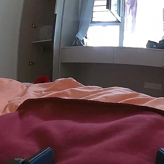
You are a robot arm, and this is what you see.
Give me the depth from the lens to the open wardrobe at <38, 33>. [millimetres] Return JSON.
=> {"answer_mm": 2423}
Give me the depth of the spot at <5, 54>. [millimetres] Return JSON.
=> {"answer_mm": 1921}
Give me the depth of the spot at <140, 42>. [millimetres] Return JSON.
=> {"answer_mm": 2487}
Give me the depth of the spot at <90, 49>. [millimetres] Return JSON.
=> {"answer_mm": 1962}
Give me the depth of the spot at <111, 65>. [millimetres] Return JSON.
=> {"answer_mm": 2338}
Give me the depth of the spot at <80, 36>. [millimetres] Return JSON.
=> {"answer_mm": 2241}
